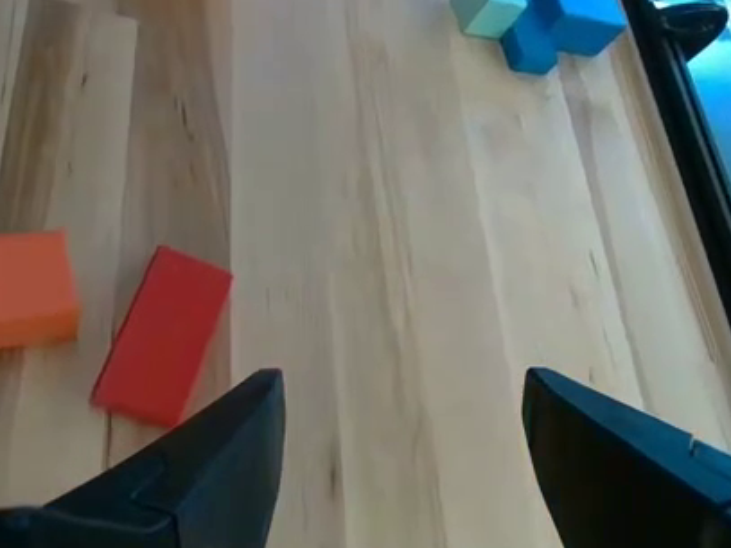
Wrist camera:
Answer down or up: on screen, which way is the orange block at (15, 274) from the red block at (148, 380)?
Up.
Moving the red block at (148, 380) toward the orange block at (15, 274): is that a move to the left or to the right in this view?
Left.
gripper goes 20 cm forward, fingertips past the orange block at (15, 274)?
Yes.
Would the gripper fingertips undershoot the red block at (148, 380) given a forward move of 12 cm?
No.
